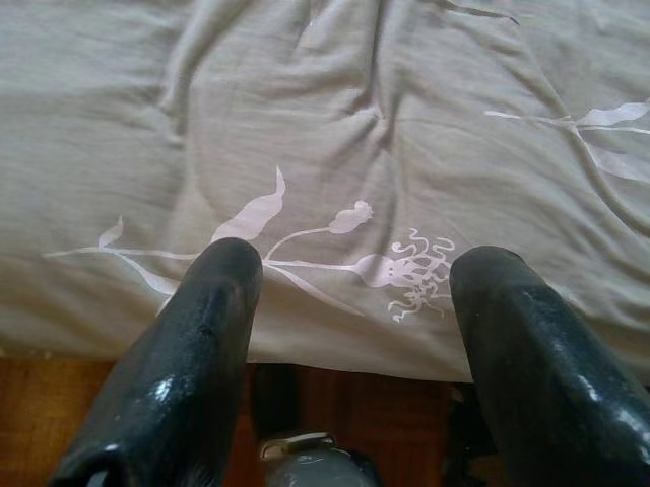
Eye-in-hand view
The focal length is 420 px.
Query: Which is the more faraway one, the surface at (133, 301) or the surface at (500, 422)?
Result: the surface at (133, 301)
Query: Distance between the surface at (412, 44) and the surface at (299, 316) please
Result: 206 millimeters
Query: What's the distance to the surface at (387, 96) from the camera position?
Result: 281 millimeters
